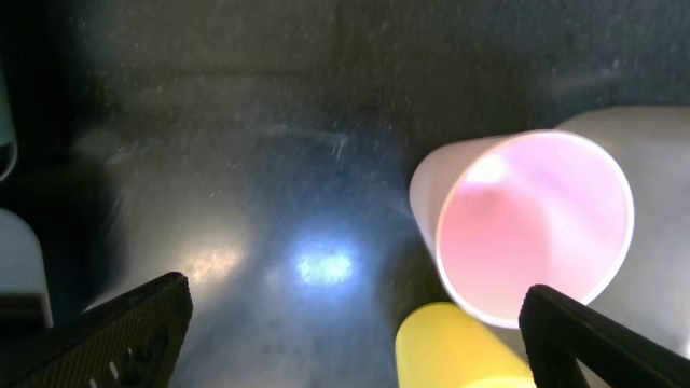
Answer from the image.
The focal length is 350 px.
What depth would a depth sensor at the camera report for pixel (x=174, y=196) in cm? Answer: 19.4cm
Can you see whether the yellow cup at pixel (x=464, y=347) or pixel (x=150, y=257) is farther from the camera? Answer: pixel (x=150, y=257)
Tell me how much more distant pixel (x=308, y=318) is than pixel (x=140, y=148). (Unit: cm) Answer: 3.1cm
Pixel (x=111, y=17) vs pixel (x=371, y=355): is the first one nearer the camera? True or false? Answer: true
Depth estimate for pixel (x=513, y=220), please. (Unit: cm) Answer: 19.4cm
